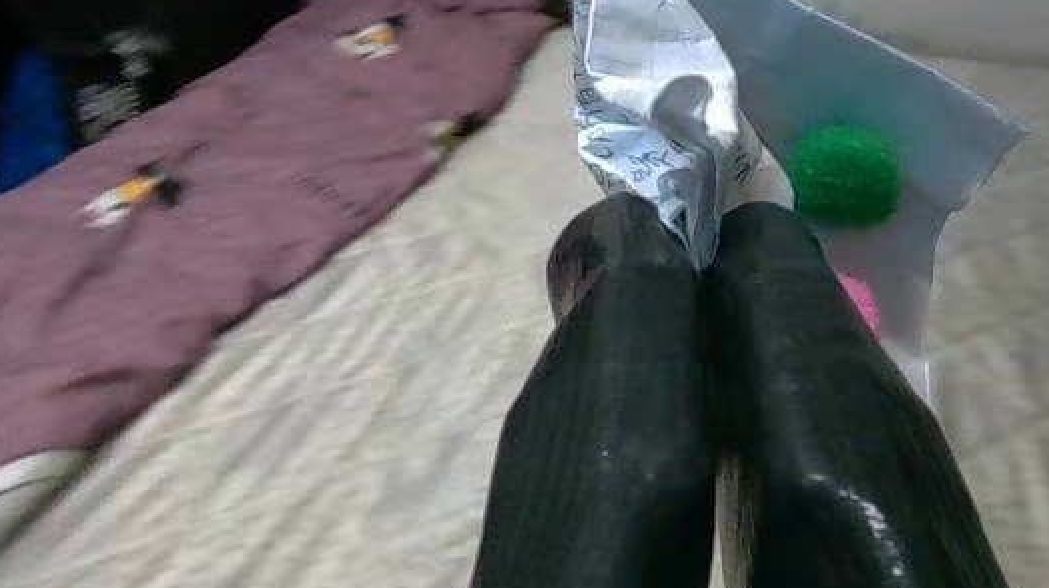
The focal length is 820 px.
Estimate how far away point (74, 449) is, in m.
0.56
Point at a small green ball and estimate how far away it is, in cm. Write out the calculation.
Location: (846, 172)
Edge pixels: (844, 124), (844, 228)
Size in pixels = 228 - 124 = 104 px
Physical size ≈ 1.8 cm
Distance = focal length * physical size / size in pixels = 820 * 1.8 / 104 = 14.2 cm
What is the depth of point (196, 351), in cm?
65.9
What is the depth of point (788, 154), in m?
0.14
